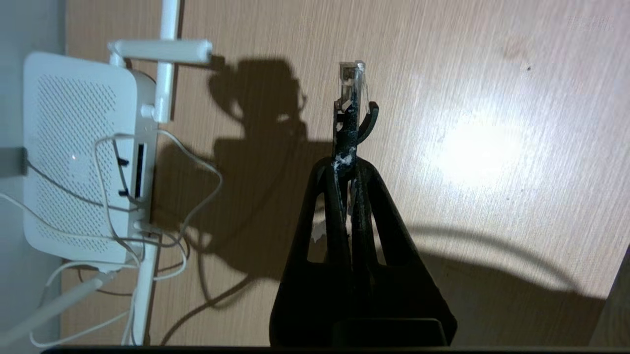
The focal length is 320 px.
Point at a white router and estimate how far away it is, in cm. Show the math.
Position in the image: (92, 100)
Edge pixels: (23, 93), (155, 142)
Size in pixels = sqrt((155 - 23)^2 + (142 - 93)^2) = 141 px
Actual size: about 12.4 cm
Depth = focal length * actual size / size in pixels = 320 * 12.4 / 141 = 28.1 cm
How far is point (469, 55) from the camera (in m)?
0.26
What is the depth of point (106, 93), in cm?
27.9
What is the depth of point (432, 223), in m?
0.29
